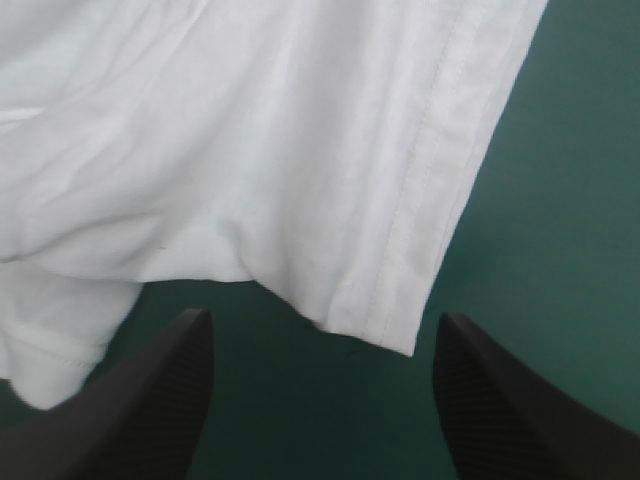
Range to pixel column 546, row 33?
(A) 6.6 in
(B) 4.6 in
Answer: (A)
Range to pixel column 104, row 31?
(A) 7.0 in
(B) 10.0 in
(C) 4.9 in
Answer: (A)
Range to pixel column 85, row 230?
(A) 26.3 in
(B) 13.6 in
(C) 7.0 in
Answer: (C)
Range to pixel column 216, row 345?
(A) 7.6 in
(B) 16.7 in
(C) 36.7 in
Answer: (A)
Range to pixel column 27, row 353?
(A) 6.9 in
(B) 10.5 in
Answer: (A)
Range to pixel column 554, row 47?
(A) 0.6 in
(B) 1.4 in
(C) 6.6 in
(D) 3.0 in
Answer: (C)
